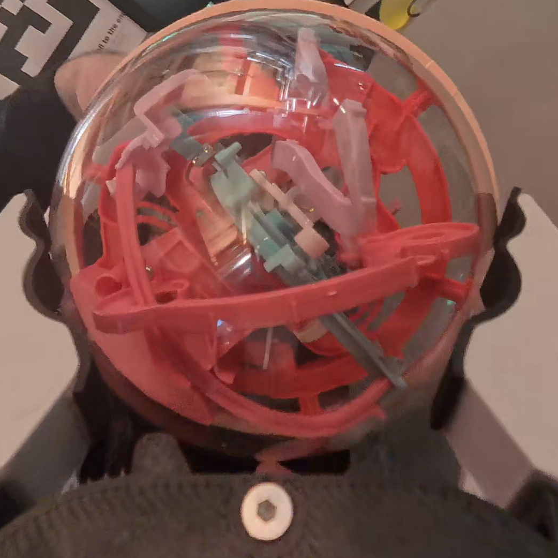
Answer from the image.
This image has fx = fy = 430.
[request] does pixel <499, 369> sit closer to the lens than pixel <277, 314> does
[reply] yes
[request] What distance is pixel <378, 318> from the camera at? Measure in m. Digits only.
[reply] 0.119
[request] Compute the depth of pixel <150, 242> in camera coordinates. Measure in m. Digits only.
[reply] 0.116
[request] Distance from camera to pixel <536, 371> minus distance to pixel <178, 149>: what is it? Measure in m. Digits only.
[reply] -0.045
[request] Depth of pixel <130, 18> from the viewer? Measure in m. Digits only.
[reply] 0.563
